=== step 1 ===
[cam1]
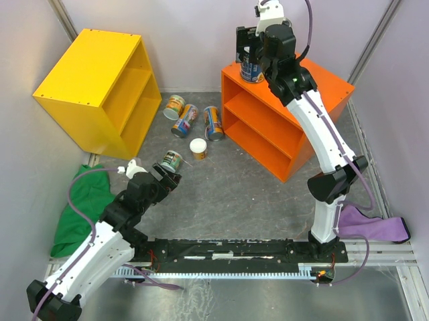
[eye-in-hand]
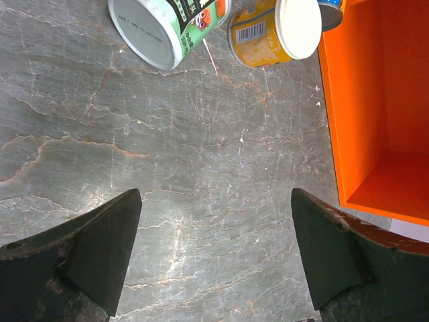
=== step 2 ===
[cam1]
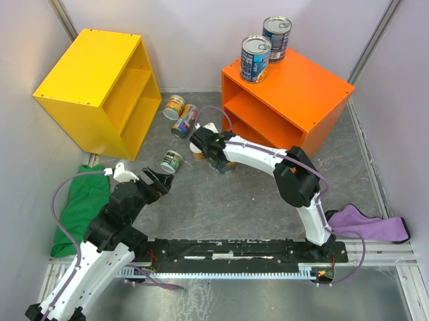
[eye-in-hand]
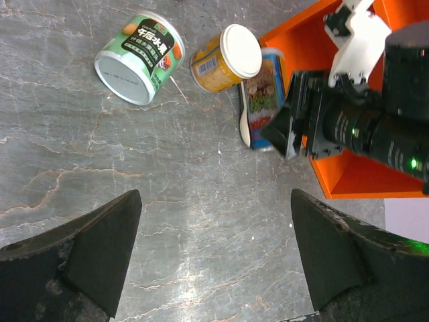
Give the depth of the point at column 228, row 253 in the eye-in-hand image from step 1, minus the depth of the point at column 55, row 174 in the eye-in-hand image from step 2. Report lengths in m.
0.079 m
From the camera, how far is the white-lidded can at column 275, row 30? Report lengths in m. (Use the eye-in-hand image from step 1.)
0.237 m
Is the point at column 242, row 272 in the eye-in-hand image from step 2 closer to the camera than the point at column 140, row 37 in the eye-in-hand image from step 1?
no
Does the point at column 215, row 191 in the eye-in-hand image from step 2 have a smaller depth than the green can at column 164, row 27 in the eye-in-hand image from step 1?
no
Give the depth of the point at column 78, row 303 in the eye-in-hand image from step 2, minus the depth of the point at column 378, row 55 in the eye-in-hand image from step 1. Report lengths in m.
-0.429 m
